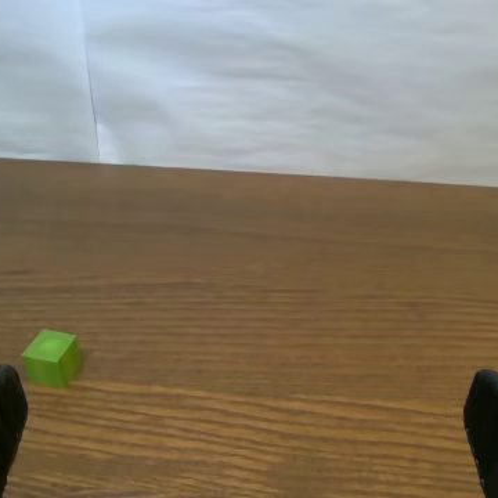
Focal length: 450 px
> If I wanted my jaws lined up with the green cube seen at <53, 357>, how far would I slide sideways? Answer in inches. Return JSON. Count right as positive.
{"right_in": -5.3}
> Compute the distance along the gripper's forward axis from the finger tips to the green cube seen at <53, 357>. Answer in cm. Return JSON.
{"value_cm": 13.3}
